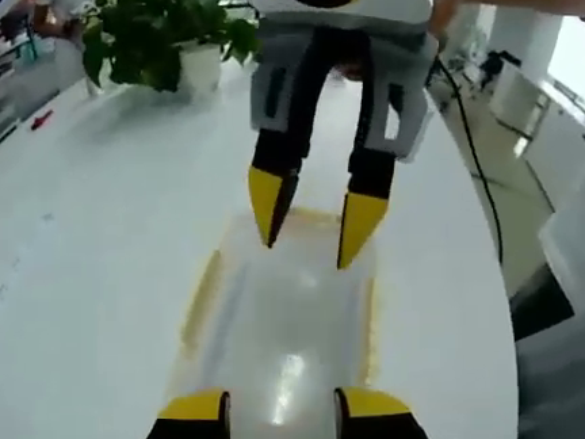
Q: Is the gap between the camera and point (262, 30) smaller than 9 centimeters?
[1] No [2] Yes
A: 1
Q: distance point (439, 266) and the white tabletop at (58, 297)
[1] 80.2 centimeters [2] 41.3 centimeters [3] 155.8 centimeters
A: 2
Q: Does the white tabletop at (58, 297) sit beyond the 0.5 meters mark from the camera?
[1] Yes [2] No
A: 2
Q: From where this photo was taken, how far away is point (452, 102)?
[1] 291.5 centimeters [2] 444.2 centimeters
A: 1
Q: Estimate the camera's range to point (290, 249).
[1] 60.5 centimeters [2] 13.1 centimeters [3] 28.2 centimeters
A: 3
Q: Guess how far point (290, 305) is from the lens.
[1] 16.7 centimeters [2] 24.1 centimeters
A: 2
